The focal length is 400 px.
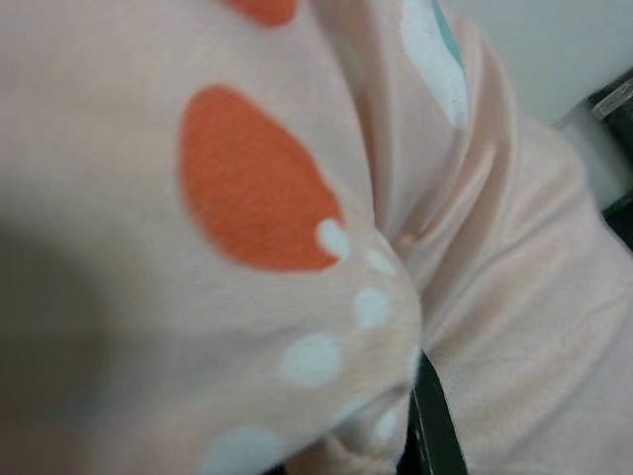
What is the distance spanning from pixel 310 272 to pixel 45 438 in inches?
1.69

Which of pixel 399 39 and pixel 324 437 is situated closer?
pixel 324 437

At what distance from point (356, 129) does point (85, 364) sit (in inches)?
2.39

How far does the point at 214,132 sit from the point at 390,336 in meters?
0.043

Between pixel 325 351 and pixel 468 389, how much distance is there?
0.062 meters

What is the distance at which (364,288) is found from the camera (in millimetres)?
65

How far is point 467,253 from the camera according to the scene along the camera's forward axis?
0.374 feet

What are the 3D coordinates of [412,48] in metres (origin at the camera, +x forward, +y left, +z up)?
(0.091, -0.022, 0.042)

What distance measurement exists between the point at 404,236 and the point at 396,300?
0.039 m

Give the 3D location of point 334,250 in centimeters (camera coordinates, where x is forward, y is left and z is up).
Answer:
(6.4, -0.3, -0.2)

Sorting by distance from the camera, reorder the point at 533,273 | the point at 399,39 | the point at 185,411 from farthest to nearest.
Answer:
the point at 533,273, the point at 399,39, the point at 185,411

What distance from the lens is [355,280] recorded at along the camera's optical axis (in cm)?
6.5

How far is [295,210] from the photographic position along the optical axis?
0.062 metres

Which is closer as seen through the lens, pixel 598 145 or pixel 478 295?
pixel 478 295

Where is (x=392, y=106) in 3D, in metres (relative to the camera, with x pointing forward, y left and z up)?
(0.086, -0.016, 0.028)

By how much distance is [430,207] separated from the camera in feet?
0.358

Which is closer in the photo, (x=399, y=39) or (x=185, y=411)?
(x=185, y=411)

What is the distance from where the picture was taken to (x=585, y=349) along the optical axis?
120mm

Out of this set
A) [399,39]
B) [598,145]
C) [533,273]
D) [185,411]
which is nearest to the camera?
[185,411]

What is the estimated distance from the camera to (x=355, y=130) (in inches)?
3.13

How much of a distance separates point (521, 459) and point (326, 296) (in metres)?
0.080

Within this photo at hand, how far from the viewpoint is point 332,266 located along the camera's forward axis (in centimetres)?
6.3

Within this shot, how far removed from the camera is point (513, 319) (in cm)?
11.5
